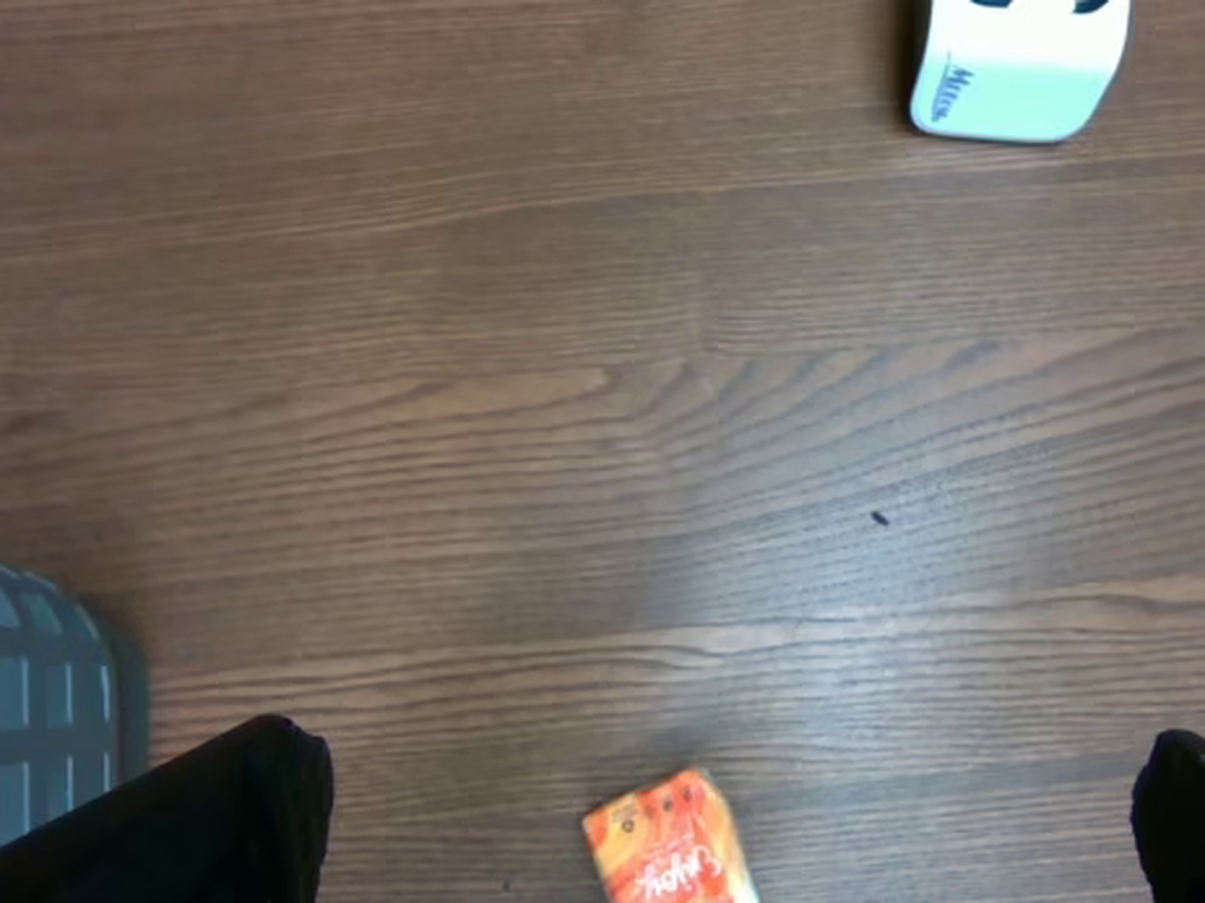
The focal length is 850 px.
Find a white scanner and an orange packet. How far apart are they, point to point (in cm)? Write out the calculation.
White scanner: pixel (1021, 55), depth ≈ 38.1 cm
Orange packet: pixel (662, 836), depth ≈ 32.2 cm
Gap in the image plane ≈ 36.4 cm
Depth gap = 38.1 - 32.2 = 5.9 cm
Distance = √(gap in the image plane² + depth gap²) = √(36.4² + 5.9²) = 36.9 cm
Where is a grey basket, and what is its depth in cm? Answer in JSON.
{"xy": [16, 685], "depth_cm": 26.0}
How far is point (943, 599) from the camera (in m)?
0.374
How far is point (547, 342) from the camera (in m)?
0.398
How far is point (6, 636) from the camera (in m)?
0.259
